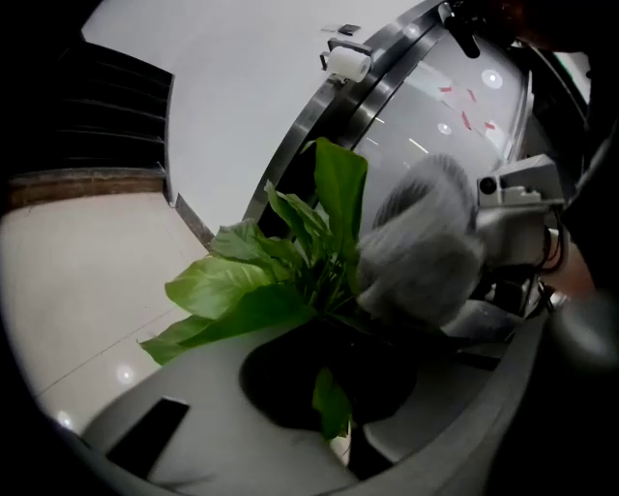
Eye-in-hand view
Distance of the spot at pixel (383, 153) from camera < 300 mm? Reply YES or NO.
NO.
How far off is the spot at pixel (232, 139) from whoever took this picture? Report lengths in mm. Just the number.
476
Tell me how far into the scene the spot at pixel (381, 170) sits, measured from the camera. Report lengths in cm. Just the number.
54.4
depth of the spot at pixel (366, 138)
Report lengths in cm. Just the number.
52.4
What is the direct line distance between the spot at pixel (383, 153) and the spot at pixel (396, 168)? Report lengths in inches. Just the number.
3.2
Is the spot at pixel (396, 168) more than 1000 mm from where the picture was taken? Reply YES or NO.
NO.
